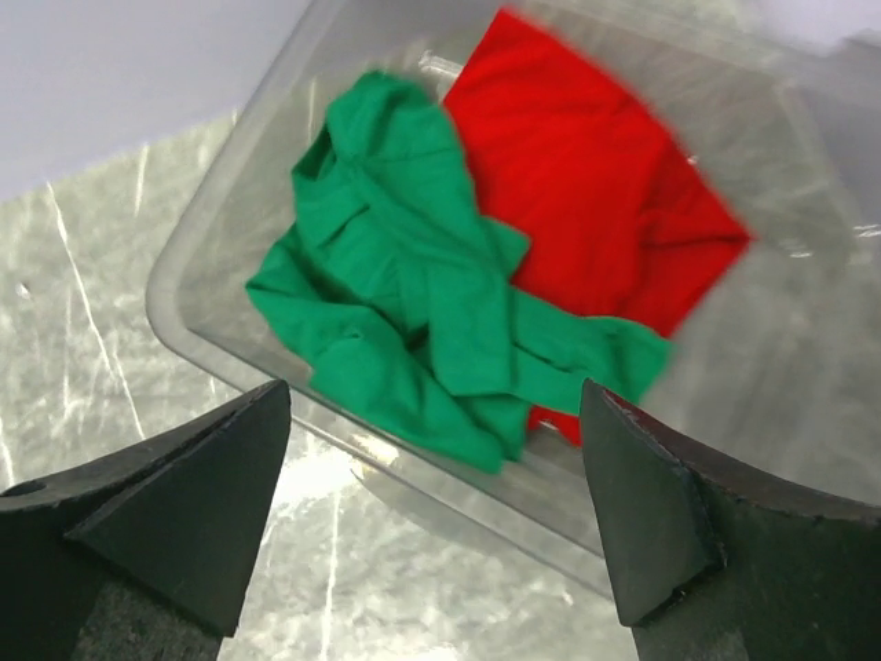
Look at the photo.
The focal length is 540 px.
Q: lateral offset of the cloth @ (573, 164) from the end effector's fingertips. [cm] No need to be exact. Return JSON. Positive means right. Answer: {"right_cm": 8}
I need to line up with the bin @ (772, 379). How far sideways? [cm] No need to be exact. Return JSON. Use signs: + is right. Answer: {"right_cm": 21}
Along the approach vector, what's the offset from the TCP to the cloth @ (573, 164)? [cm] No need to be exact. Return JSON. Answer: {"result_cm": 23}
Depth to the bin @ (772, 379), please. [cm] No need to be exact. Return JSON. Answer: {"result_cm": 35}
